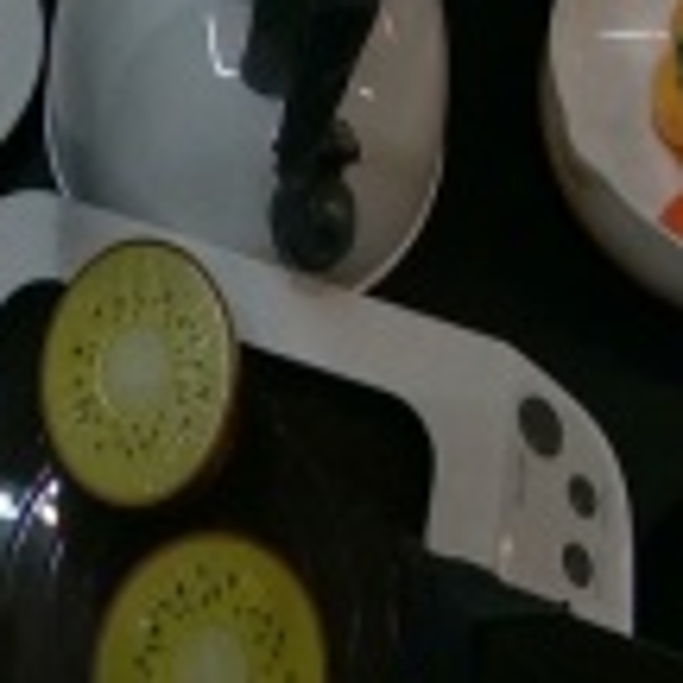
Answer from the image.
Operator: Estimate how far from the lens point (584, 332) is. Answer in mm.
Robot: I'd estimate 289 millimetres.
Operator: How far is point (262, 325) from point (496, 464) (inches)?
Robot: Approximately 2.3 inches.
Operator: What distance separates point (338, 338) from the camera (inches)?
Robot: Close to 9.4 inches.
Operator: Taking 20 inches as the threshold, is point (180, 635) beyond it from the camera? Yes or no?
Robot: no
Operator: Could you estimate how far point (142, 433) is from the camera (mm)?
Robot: I'd say 197 millimetres.
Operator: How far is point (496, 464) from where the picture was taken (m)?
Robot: Roughly 0.233 metres.
